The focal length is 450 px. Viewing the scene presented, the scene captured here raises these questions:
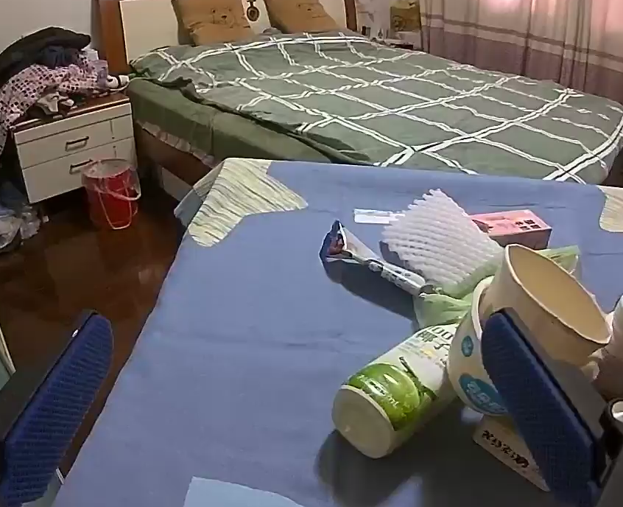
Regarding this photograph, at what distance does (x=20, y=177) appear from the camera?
1.67 meters

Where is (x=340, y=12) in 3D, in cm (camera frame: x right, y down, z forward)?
(22.5, -171.4, 291.4)

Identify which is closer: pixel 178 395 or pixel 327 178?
pixel 178 395

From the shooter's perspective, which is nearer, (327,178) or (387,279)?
(387,279)

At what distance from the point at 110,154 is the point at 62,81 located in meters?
0.41

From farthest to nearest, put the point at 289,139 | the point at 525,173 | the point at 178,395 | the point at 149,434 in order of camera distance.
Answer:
the point at 289,139, the point at 525,173, the point at 178,395, the point at 149,434

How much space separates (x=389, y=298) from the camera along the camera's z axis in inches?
16.55

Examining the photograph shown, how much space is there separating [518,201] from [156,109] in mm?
1654

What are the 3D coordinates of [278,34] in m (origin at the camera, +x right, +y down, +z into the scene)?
(-0.190, -1.301, 2.477)

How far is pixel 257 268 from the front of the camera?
0.45 meters

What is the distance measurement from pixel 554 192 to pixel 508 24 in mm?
2935

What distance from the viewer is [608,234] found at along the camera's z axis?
1.666 feet

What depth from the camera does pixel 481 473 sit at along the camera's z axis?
266 millimetres

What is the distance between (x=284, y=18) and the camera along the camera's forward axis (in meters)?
2.48

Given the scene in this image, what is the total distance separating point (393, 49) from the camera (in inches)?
106.60

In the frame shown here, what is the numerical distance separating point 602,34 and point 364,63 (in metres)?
1.74

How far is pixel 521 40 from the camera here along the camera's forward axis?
2.77m

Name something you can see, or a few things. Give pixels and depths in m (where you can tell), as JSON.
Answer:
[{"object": "green-capped bottle", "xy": [394, 395], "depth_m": 0.261}, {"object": "tilted paper cup", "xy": [537, 309], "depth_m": 0.215}, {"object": "blue cloth", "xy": [264, 369], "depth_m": 0.344}, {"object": "white foam net", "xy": [434, 239]}]
